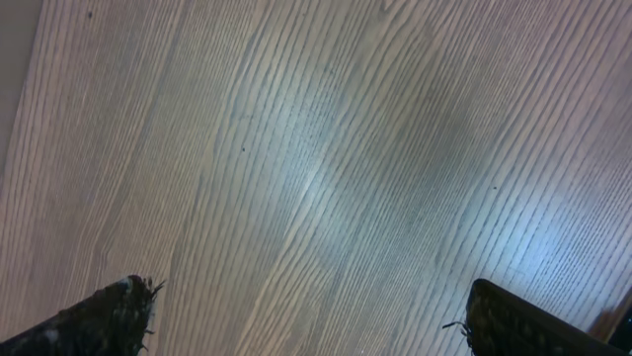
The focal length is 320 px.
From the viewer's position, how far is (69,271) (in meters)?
0.424

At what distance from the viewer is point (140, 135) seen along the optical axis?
0.385 meters

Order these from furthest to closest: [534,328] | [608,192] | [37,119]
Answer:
[37,119] → [608,192] → [534,328]

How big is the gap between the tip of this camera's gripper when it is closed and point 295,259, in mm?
292

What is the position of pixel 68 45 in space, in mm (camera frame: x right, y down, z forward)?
(-294, -157, 381)

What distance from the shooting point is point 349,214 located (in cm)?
36.4

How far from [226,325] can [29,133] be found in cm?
35.1

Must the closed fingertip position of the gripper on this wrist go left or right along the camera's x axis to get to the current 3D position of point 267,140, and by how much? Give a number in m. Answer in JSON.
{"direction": "left", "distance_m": 0.052}

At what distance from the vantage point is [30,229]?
0.424 m

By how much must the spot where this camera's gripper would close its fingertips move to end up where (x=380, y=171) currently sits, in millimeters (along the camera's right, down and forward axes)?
(74, -40, 258)

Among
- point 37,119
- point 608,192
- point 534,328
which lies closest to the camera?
point 534,328

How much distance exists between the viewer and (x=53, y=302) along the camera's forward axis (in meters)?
0.434

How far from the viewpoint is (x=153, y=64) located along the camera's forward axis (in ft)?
1.215

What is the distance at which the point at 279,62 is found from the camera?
351 mm

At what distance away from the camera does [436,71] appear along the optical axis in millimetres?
331

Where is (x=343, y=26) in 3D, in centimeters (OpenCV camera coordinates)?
(3.2, -15.9, 33.8)

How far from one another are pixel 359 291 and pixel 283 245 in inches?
4.08

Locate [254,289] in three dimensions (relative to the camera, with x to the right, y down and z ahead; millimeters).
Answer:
(-72, 138, 392)

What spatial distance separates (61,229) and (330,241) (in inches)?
13.92

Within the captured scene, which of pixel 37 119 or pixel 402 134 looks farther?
pixel 37 119

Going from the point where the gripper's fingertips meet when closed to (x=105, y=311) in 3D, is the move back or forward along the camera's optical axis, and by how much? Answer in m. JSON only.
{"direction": "back", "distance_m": 0.021}

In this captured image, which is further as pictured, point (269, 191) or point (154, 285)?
point (154, 285)

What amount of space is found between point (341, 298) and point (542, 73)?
322mm

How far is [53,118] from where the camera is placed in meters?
0.397

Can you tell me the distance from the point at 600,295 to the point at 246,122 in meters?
0.427

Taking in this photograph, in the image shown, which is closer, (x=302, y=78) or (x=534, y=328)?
(x=534, y=328)

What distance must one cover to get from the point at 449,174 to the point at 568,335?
29.9cm
